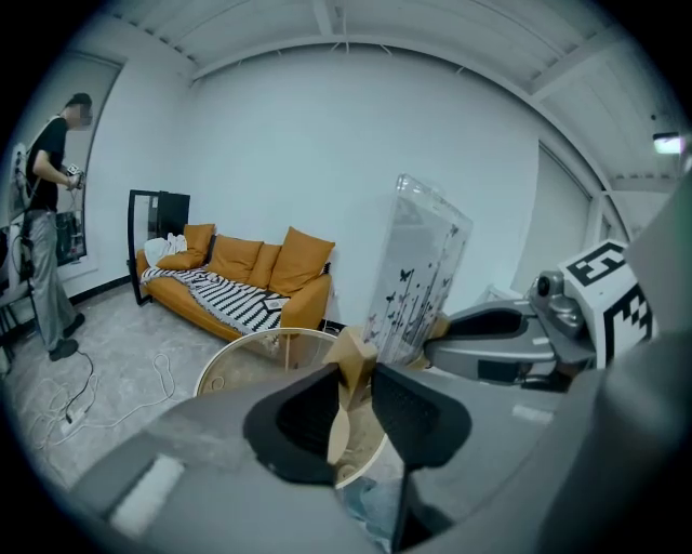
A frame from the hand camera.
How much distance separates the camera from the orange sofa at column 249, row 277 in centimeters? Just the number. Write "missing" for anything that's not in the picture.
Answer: 108.8
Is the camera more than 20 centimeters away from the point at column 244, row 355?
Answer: Yes
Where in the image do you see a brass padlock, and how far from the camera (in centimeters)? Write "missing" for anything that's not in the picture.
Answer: missing
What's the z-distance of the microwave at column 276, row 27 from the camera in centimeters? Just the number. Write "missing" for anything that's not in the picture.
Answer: missing
